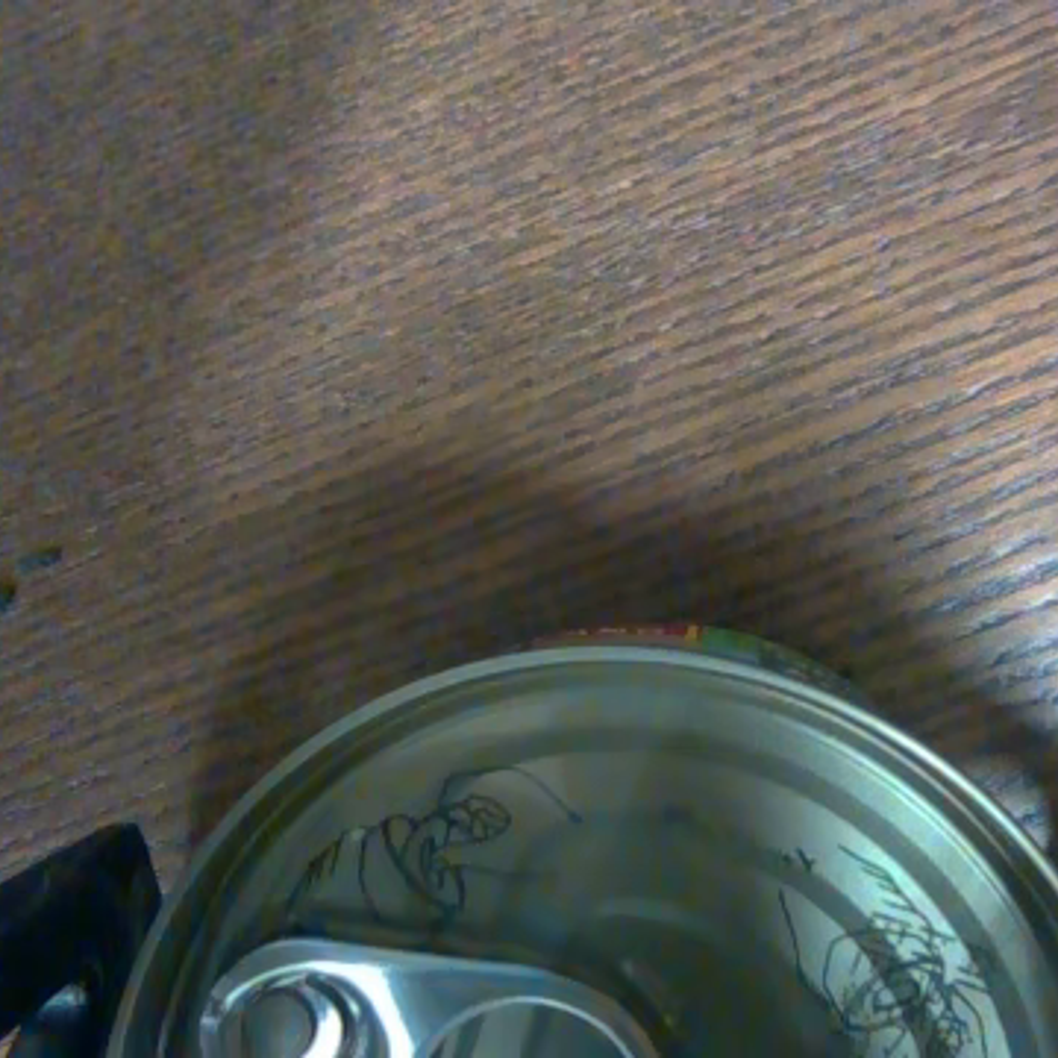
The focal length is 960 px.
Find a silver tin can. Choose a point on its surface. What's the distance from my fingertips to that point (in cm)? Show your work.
Where the fingertips would meet: pixel (650, 876), depth ≈ 9.5 cm
Silver tin can: pixel (624, 806), depth ≈ 7.3 cm
Ahead = object depth - fingertip depth = 7.3 - 9.5 = -2.2 cm
Right of the fingertips ≈ -0.2 cm
Down from the fingertips ≈ -1.4 cm
Total distance = √(ahead² + right² + down²) = √((-2.2)² + (-0.2)² + (-1.4)²) = 2.6 cm
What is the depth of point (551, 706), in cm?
7.3
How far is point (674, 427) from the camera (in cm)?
10.3
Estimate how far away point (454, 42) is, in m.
0.10
